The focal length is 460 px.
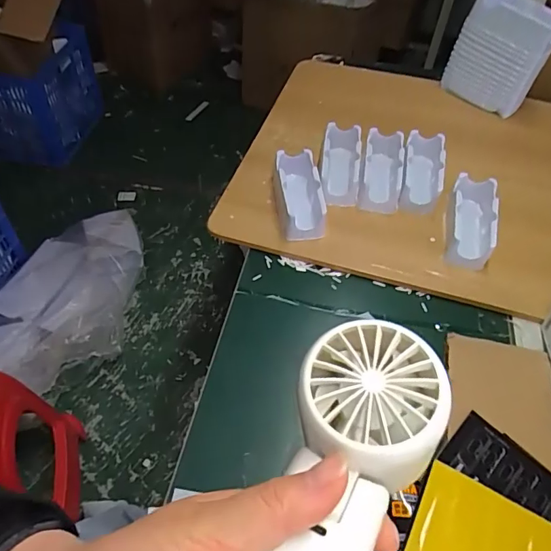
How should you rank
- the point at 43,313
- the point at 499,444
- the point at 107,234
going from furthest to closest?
the point at 107,234 → the point at 43,313 → the point at 499,444

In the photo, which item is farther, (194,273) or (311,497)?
(194,273)

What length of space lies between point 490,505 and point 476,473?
0.034m

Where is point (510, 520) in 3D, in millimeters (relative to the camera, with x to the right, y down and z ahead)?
(240, 251, 491)

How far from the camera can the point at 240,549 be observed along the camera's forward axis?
0.147m

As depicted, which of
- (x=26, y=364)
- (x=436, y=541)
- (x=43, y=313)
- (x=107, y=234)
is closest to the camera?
(x=436, y=541)

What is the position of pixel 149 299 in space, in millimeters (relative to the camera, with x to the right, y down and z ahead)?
(-412, 78, 1514)

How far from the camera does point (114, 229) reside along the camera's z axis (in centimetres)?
157.0

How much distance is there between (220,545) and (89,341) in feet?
4.061

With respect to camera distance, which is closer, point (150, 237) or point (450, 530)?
point (450, 530)

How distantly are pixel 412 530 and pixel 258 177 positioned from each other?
0.598m

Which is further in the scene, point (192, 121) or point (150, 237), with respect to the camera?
point (192, 121)

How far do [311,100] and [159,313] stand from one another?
84.6 cm

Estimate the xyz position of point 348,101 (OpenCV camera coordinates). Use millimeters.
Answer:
(157, -376, 995)

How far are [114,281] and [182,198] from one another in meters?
0.447

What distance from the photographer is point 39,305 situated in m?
1.387

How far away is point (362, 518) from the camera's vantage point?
0.531 feet

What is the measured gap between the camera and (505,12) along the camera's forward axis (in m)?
0.855

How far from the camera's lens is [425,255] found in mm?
738

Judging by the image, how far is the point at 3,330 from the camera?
4.418ft

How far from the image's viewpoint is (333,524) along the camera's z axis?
15.7cm

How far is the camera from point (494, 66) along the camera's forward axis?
925 mm

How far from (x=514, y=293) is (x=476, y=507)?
0.341 m
